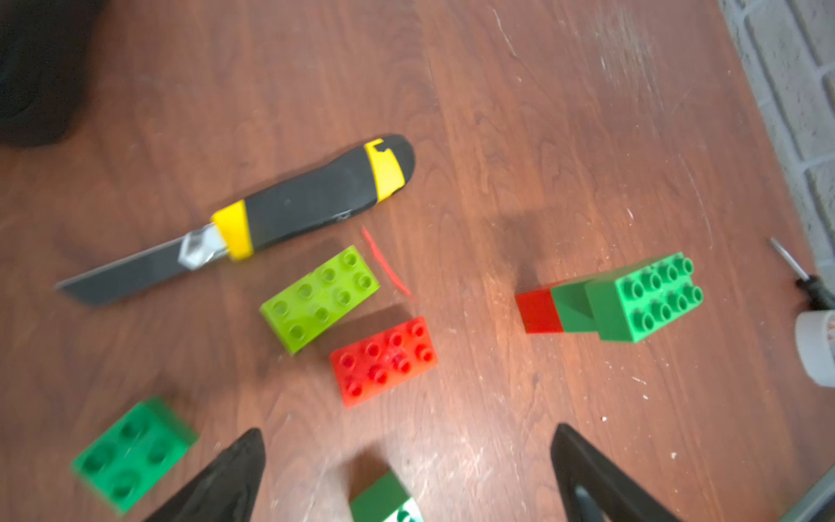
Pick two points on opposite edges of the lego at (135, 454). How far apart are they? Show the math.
Actual size ≈ 3.2 cm
Opposite edges: (110, 428), (159, 478)
Size in the image = √((159 - 110)² + (478 - 428)²) = 70 px
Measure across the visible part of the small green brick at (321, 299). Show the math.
Actual size ≈ 3.1 cm
Opposite edges: (305, 275), (336, 321)
Size in the image = √((336 - 305)² + (321 - 275)²) = 55 px
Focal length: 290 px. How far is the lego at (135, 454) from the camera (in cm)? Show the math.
Distance = focal length · actual size / size in the image = 290 · 3.2 / 70 = 13.3 cm
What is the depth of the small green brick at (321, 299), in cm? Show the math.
Distance = focal length · actual size / size in the image = 290 · 3.1 / 55 = 16.3 cm
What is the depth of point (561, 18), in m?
0.33
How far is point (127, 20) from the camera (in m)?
0.19
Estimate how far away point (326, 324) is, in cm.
17.3
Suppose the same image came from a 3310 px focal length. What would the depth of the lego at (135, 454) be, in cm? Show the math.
Distance = focal length · actual size / size in the image = 3310 · 3.2 / 70 = 151.3 cm
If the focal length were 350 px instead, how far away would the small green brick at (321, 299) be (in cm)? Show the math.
Distance = focal length · actual size / size in the image = 350 · 3.1 / 55 = 19.7 cm
